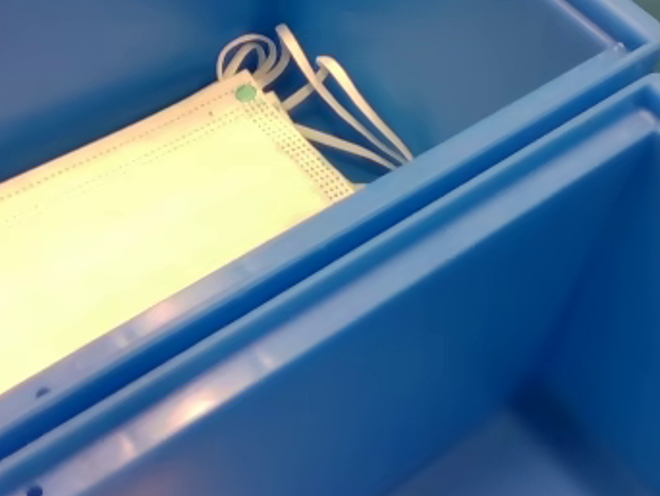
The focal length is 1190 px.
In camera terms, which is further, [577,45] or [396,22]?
[396,22]

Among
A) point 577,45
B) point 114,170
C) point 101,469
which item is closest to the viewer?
point 101,469

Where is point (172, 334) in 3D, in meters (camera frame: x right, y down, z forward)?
(-0.030, 0.016, 0.226)

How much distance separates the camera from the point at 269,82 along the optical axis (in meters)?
0.434

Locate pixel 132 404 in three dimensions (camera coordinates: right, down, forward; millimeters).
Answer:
(-36, 28, 222)

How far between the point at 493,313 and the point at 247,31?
0.577 ft

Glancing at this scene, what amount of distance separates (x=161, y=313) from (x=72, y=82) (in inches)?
6.97

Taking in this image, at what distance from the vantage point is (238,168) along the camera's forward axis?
1.337 ft

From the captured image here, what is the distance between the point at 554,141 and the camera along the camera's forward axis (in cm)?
26.7

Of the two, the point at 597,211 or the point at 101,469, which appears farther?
the point at 597,211

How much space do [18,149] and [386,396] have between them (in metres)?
0.168

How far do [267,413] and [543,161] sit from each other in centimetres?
8.4

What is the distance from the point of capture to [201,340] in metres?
0.232

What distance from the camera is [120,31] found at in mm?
383

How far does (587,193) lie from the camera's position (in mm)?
278

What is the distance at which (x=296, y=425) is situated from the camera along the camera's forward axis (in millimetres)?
260

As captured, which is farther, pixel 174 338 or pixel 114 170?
pixel 114 170

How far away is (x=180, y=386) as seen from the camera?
0.743ft

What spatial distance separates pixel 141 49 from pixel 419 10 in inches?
3.86

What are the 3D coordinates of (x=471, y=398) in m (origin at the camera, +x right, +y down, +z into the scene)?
(0.040, 0.042, 0.340)

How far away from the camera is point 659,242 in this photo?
29.3 cm

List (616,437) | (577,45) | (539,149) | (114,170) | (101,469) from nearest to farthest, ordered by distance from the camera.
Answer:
(101,469), (539,149), (577,45), (616,437), (114,170)

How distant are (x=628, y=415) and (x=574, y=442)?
0.99 inches
